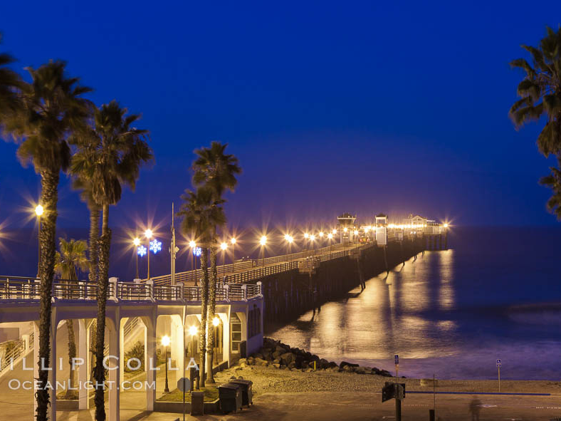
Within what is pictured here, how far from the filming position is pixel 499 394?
31081 mm

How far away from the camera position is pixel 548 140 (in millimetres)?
18506

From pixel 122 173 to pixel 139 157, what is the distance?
37.5 inches

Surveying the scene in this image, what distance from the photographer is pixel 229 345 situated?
39.1 meters

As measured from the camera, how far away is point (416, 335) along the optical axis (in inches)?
2714

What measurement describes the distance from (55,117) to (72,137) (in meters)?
4.13

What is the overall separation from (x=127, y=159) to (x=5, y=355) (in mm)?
13914

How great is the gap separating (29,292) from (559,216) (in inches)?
856

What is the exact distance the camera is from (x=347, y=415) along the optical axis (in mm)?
25380

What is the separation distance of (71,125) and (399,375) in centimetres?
3267

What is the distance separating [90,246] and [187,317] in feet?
39.7

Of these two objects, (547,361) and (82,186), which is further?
(547,361)

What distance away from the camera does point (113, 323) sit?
2493cm

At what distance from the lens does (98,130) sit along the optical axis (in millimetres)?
23007

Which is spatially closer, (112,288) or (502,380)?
(112,288)

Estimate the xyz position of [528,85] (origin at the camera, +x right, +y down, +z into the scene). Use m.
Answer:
(7.16, -3.60, 19.33)

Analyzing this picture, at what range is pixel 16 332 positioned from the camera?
36.9 m

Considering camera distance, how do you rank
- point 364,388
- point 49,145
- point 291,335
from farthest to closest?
point 291,335, point 364,388, point 49,145

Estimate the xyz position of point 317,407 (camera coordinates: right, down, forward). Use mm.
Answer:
(1510, 7957, 27397)

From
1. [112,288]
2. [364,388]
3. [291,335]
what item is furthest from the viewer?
[291,335]

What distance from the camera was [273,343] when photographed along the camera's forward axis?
4779 cm

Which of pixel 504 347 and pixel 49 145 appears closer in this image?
pixel 49 145

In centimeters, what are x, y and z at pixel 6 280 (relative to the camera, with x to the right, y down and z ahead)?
(-795, 203, 2012)
